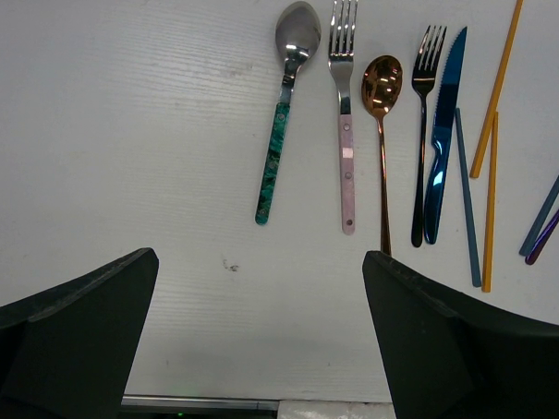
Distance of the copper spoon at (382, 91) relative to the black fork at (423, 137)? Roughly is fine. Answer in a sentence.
That's roughly 67 mm.
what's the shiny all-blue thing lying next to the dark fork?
a knife
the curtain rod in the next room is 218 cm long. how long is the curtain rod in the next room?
218 cm
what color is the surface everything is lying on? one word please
white
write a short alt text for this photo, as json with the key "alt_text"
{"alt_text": "colorful cutlery and thin sticks laid out on a white surface, with two dark gripper fingers in the foreground"}
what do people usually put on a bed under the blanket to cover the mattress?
a fitted sheet
